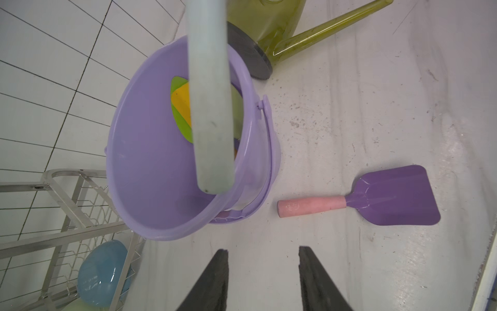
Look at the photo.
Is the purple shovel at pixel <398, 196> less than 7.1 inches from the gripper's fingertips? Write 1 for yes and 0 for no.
0
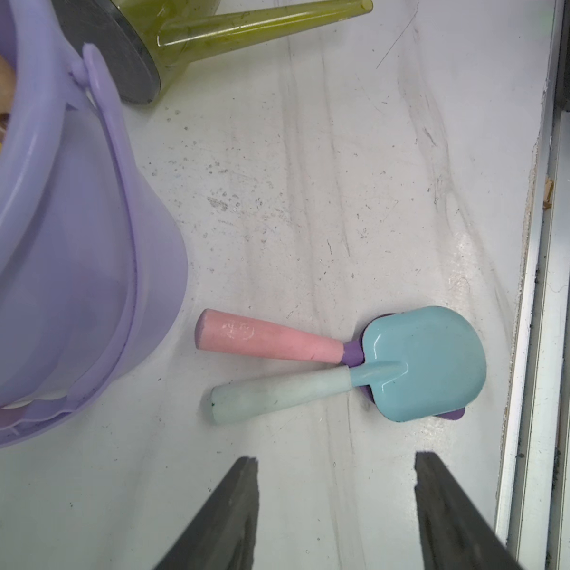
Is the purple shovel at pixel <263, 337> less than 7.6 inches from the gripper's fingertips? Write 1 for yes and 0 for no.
1
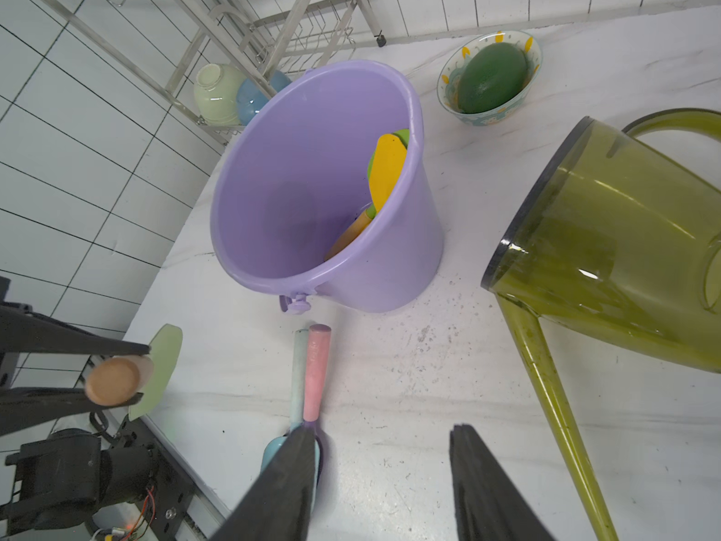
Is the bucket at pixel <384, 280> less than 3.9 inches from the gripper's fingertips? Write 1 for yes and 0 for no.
0
